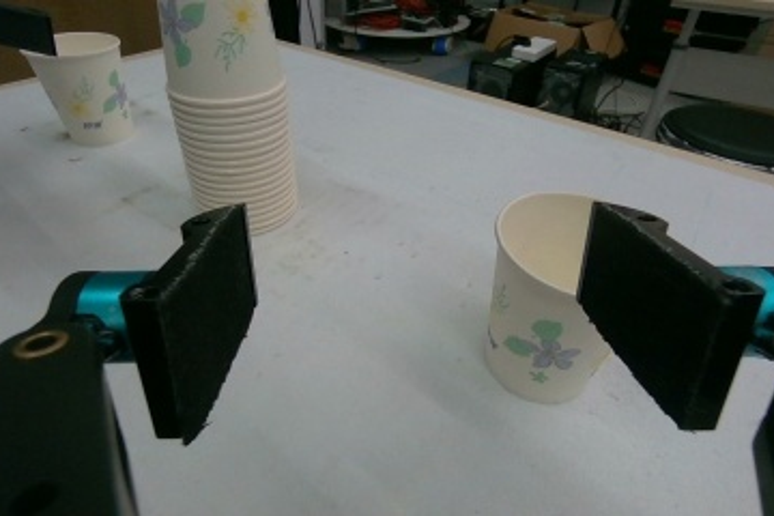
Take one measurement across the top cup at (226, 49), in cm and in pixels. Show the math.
Real size ~ 6.0 cm
Edge pixels: (164, 49), (276, 49)
Apparent size = 276 - 164 = 112 px
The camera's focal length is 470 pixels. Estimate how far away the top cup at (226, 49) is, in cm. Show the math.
Distance from the camera = focal length * real size / apparent size = 470 * 6.0 / 112 = 25.2 cm
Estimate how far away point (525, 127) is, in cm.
47.3
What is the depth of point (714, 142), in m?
0.967
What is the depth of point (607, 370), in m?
0.240
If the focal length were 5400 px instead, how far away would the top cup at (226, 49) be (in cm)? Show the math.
Distance from the camera = focal length * real size / apparent size = 5400 * 6.0 / 112 = 289.3 cm
